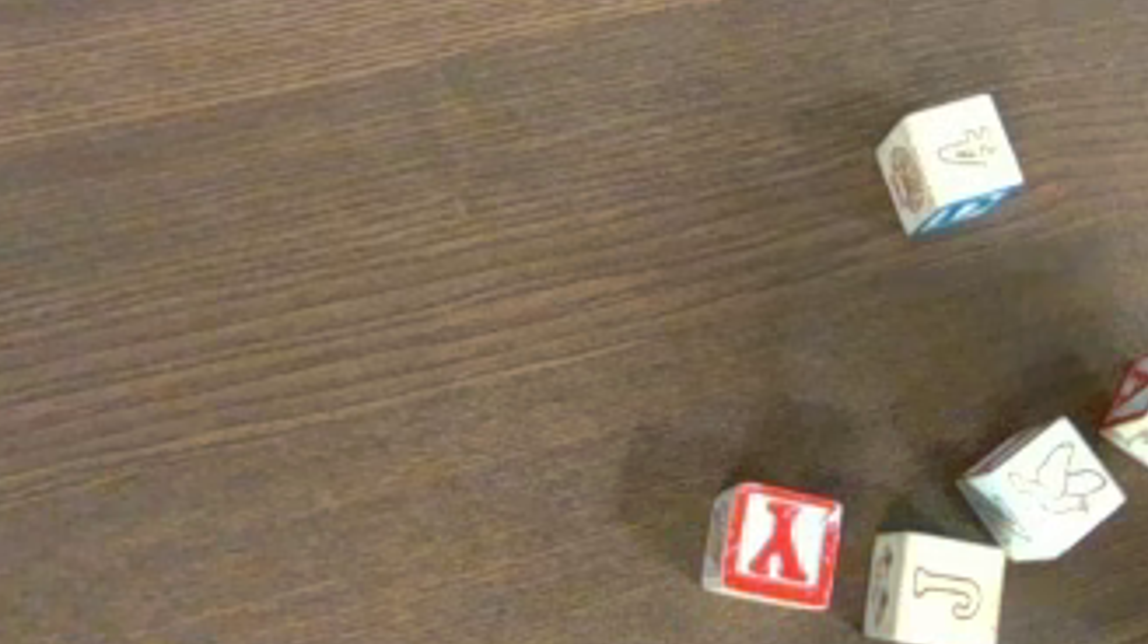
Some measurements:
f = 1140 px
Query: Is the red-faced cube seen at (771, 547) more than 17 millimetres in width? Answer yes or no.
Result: Yes.
